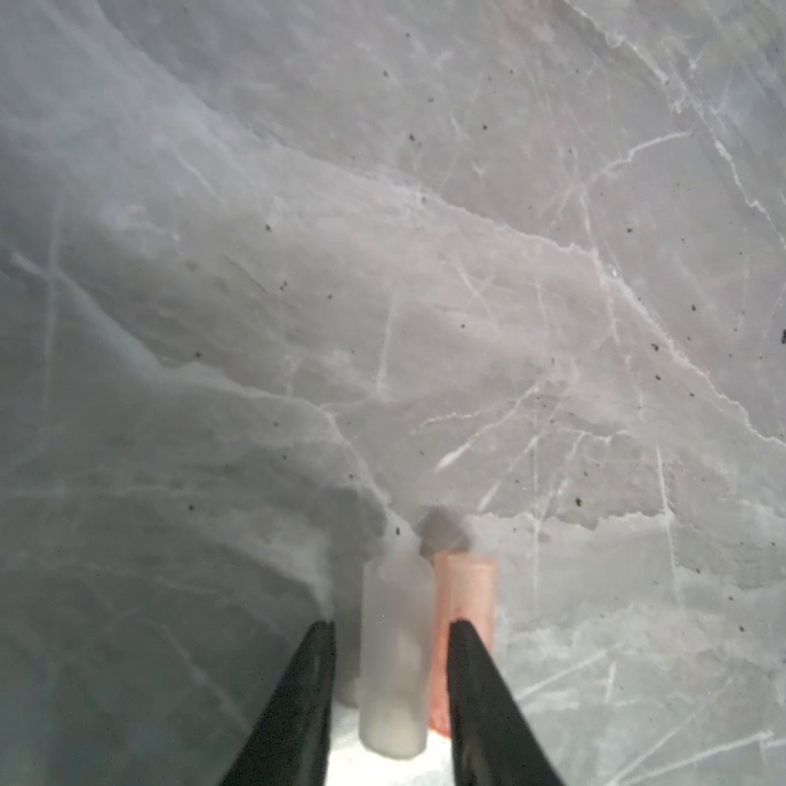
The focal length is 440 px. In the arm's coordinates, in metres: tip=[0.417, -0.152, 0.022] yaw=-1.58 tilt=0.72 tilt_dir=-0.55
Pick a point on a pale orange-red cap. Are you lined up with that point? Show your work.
Pale orange-red cap: at (469, 585)
Spot straight below the gripper: (389, 652)
Gap right in the picture ≈ 0.021 m
Gap up in the picture ≈ 0.010 m
Picture right, in the arm's axes = (cos(yaw), sin(yaw)) = (cos(-1.58), sin(-1.58)) = (-0.009, -1.000)
Picture up, in the arm's axes = (-sin(yaw), cos(yaw)) = (1.000, -0.009)
Move = gap right × picture right + gap up × picture up = 0.021 × (-0.009, -1.000) + 0.010 × (1.000, -0.009) = (0.010, -0.021) m
Target = tip + move = (0.417, -0.152) + (0.010, -0.021) = (0.427, -0.173) m
Length of the move = √(0.010² + (-0.021)²) = 0.023 m
Lined up (within 0.02 m)? 0.023 ≥ 0.02, so no
